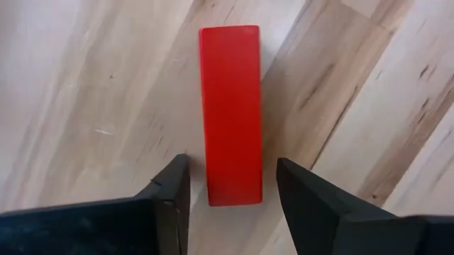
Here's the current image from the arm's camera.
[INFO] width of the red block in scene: 0.021 m
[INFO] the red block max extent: 0.069 m
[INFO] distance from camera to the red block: 0.082 m
